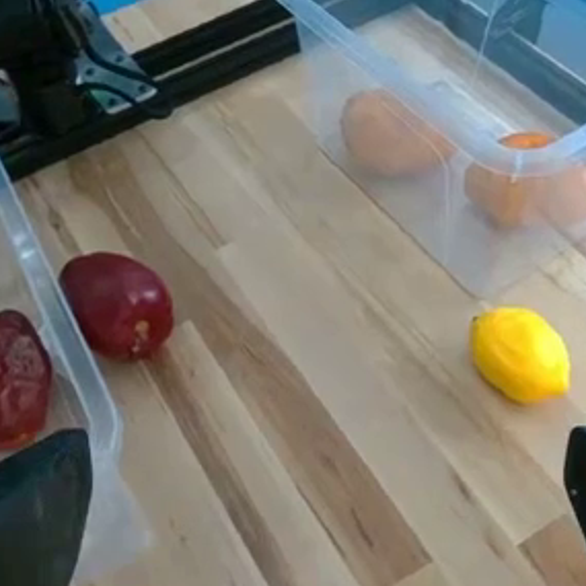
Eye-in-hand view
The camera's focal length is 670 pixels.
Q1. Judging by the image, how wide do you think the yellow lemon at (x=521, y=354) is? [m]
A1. Best guess: 0.054 m.

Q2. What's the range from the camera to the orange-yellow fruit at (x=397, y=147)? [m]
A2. Maybe 0.453 m.

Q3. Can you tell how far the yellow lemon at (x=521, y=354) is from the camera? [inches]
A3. It's about 15.9 in away.

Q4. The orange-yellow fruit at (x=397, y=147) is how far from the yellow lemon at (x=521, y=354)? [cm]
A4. About 16.2 cm.

